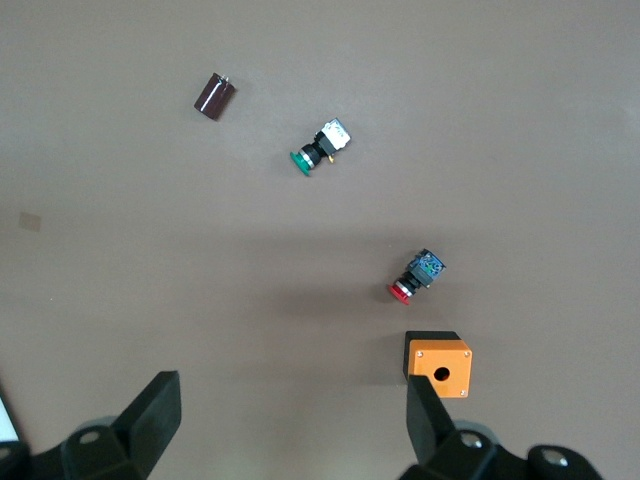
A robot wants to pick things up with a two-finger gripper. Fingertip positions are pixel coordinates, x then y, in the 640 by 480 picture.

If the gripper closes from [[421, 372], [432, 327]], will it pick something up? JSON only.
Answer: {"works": true}

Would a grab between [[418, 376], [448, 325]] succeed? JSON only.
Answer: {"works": true}

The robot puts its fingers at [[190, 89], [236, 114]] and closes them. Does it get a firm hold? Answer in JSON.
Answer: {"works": true}

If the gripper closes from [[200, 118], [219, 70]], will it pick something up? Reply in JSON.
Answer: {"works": true}

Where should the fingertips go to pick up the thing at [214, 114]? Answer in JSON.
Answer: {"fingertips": [[199, 86], [232, 109]]}

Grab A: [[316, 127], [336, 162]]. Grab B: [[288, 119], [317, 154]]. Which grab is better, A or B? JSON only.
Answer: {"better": "A", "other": "finger_hits_object"}

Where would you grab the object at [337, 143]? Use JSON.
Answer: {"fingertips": [[308, 131], [335, 167]]}

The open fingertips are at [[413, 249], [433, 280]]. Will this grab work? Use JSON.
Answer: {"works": true}

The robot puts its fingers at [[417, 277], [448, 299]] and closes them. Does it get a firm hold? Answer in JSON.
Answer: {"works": false, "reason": "finger_hits_object"}

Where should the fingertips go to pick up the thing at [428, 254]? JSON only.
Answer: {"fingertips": [[386, 288], [442, 258]]}

